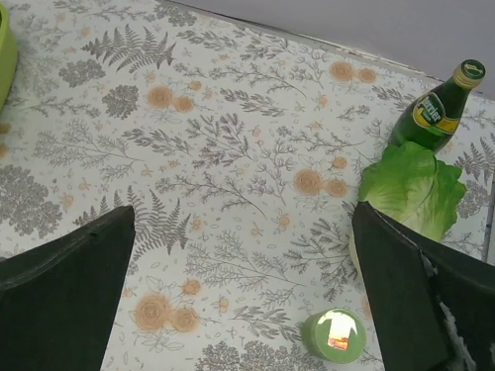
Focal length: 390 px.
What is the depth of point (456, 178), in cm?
45.5
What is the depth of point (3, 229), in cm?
51.8
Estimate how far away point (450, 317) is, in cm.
7.8
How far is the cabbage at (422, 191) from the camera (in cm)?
45.3
